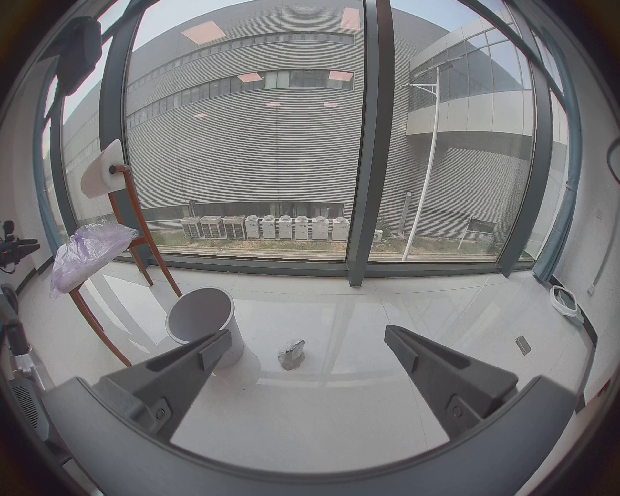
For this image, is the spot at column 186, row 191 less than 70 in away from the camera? Yes
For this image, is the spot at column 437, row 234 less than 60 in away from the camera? Yes
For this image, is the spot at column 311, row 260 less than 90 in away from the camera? Yes
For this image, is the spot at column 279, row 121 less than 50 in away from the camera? Yes
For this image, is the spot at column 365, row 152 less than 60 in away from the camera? Yes
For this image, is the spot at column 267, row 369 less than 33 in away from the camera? Yes
